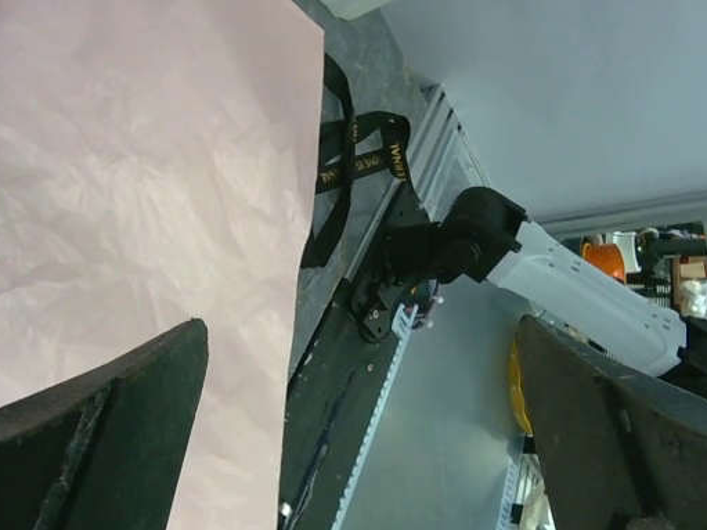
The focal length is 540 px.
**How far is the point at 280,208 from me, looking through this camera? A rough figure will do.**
46cm.

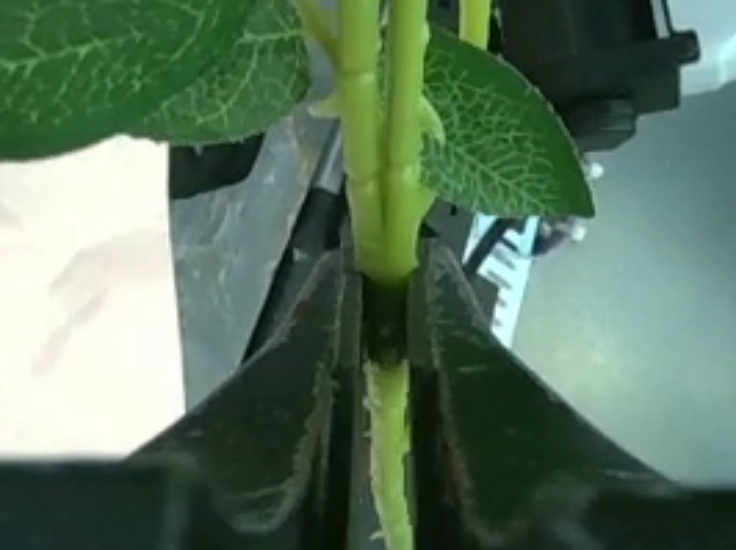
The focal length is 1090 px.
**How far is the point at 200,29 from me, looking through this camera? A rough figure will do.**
10cm.

